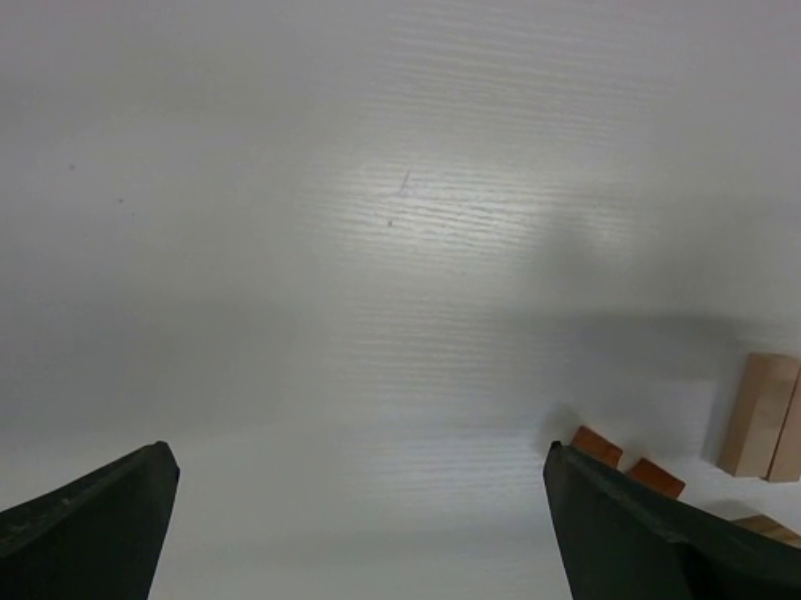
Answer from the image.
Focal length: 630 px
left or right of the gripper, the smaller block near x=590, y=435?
Right.
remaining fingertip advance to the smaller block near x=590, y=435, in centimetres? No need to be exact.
11 centimetres.
